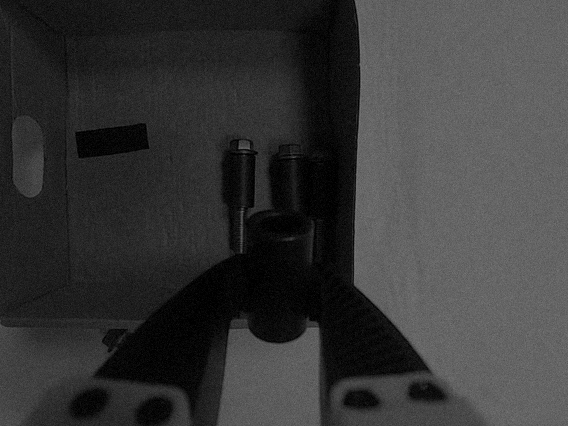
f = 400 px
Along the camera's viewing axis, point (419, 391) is 7.7 centimeters out.
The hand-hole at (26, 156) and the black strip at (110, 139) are 6.1 centimeters apart.
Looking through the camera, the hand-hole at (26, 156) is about 27.1 centimeters away.
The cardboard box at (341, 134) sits 23.0 centimeters from the camera.
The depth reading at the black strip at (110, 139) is 26.4 centimeters.
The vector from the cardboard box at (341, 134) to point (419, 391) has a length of 17.2 centimeters.
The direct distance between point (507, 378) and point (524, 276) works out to 6.8 centimeters.
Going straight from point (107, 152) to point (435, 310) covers 24.0 centimeters.
